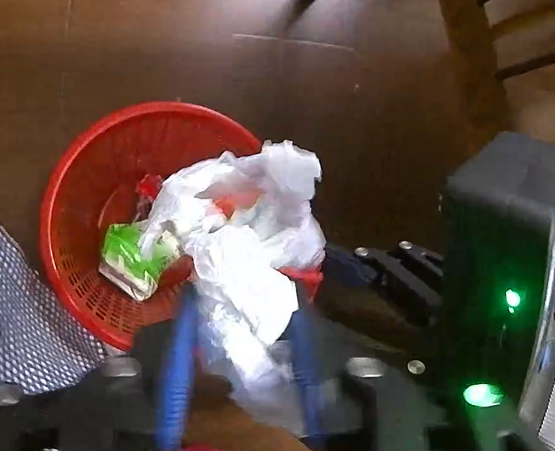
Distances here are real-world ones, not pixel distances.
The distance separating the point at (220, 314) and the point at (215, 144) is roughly 10.2 inches.
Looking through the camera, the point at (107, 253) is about 14.8 inches away.
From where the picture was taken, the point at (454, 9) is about 12.2 inches away.
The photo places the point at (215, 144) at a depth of 13.6 inches.
